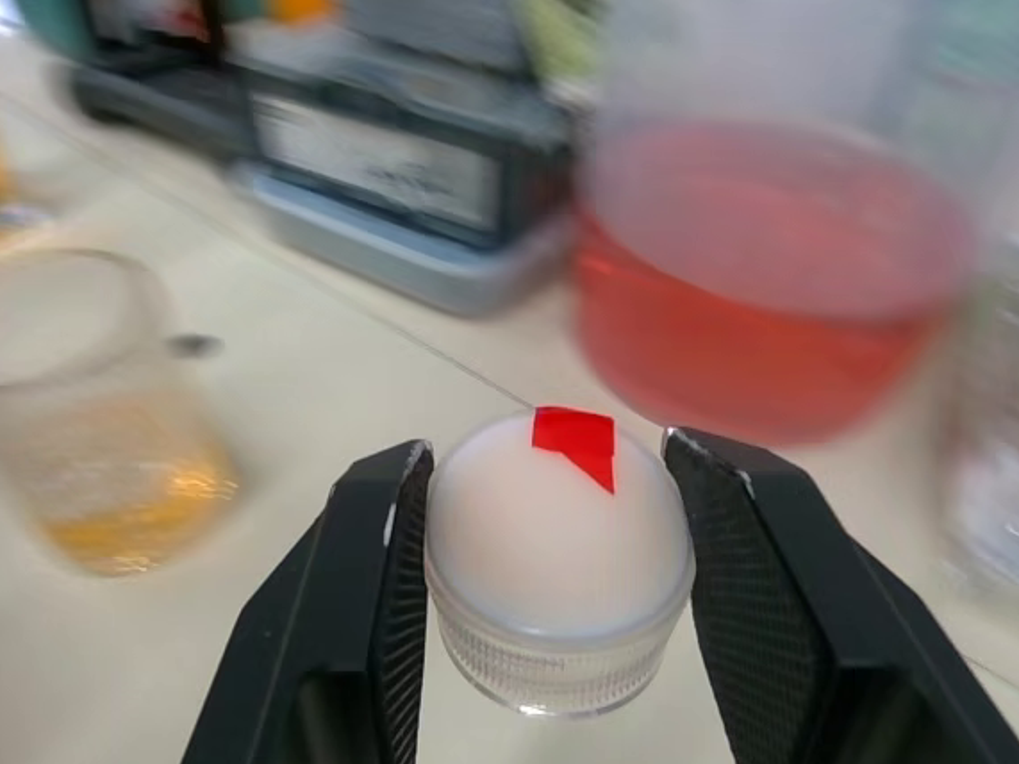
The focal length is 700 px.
If I'm looking through this camera, how far away is the cap @ (557, 559)? No need to be exact.
3 inches
i wonder if the cap @ (557, 559) is wider than 0.6 inches
Answer yes or no.
yes
